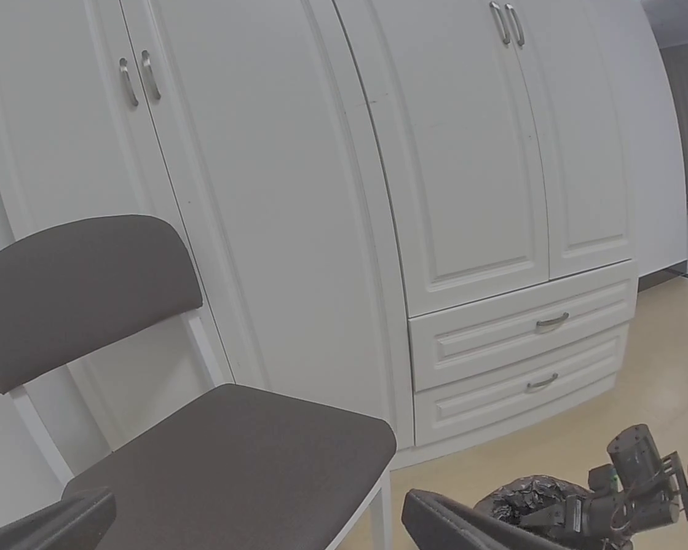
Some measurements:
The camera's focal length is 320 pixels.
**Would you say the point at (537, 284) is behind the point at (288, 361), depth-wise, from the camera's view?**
Yes

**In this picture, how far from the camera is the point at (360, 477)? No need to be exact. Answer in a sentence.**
I'd estimate 30 cm.

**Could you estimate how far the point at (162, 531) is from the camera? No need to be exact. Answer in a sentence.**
It's roughly 23 cm from the lens.

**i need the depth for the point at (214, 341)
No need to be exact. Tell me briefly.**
62 cm.

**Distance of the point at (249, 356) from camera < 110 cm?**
Yes

